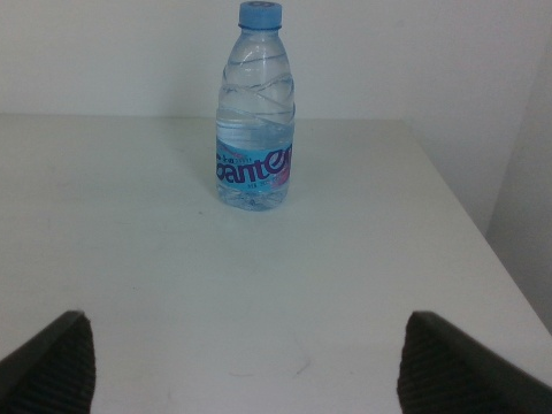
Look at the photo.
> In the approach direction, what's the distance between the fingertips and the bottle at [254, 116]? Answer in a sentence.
It's 31.1 cm.
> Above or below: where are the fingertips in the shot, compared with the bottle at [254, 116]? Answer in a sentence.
In the shot, the fingertips are below the bottle at [254, 116].
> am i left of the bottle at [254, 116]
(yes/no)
yes
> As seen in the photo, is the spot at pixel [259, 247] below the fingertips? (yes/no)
No.
